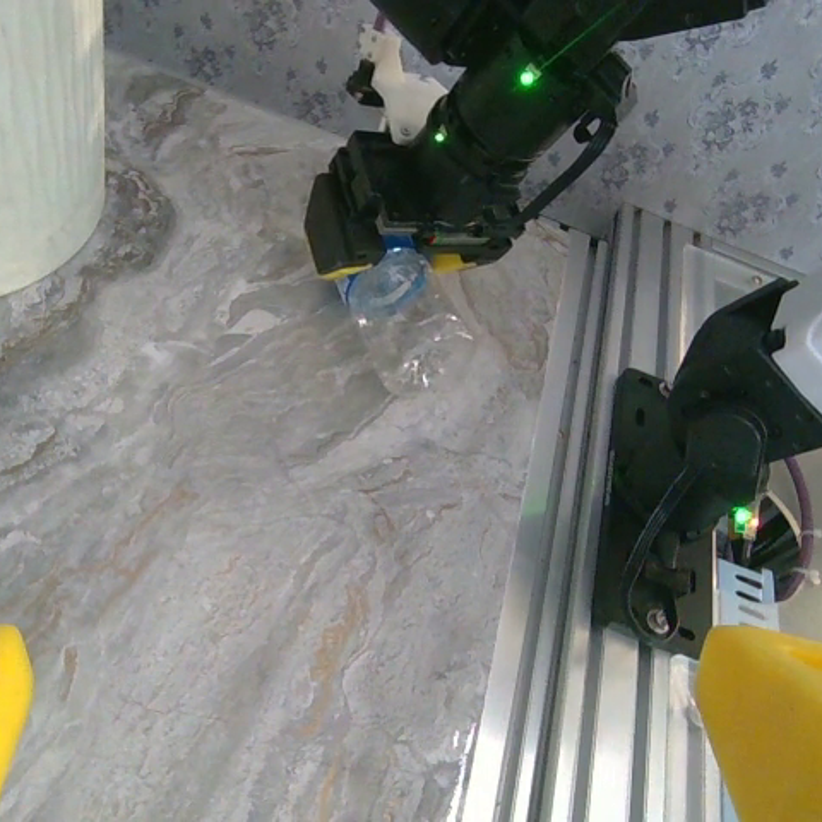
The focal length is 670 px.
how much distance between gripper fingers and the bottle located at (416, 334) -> about 15.6 in
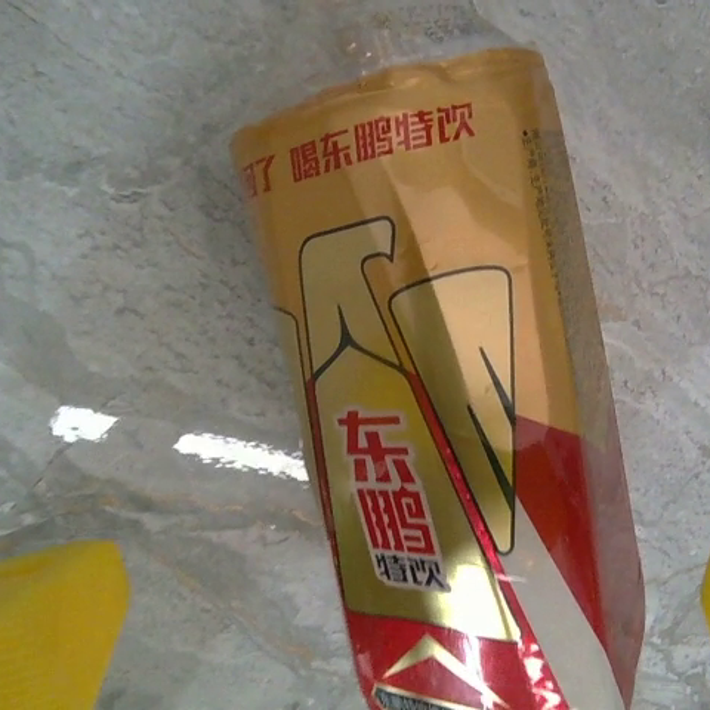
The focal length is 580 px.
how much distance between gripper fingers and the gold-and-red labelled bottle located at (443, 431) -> about 0.9 in
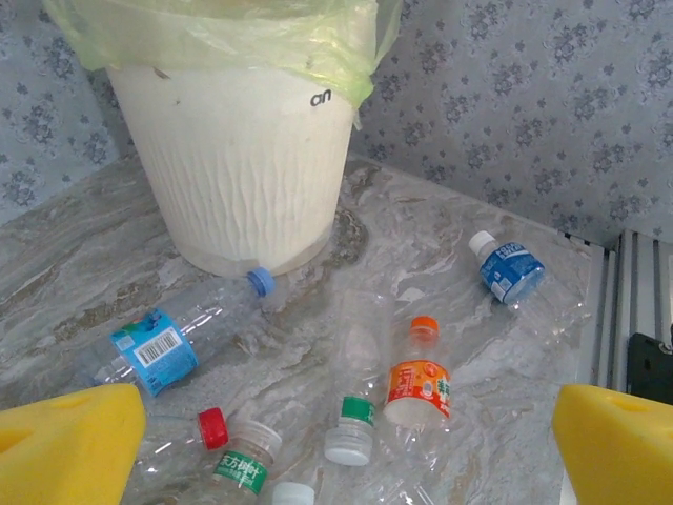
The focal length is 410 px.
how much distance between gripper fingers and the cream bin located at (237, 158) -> about 12.0 in
